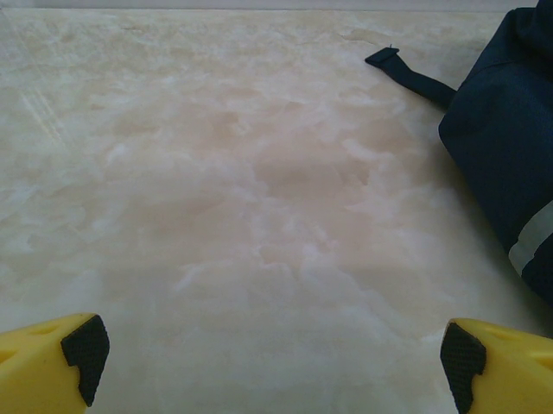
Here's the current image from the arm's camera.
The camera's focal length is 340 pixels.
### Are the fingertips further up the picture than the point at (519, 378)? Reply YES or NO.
YES

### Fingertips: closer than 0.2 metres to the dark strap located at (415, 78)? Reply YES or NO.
NO

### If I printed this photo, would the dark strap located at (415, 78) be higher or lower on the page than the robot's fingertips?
higher

